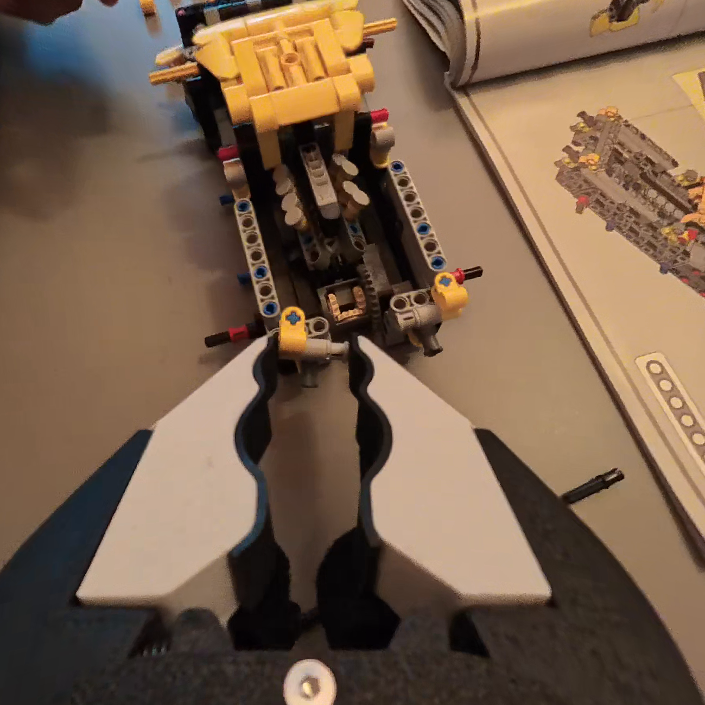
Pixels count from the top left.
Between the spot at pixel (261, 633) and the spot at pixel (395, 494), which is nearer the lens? the spot at pixel (395, 494)
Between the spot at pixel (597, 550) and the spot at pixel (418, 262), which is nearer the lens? the spot at pixel (597, 550)
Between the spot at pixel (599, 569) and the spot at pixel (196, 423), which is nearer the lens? the spot at pixel (599, 569)
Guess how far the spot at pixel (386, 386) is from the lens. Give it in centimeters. 10.9 cm
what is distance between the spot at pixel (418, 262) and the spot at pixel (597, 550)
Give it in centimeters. 12.2 cm
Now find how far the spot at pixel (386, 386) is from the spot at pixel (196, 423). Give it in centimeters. 4.6 cm
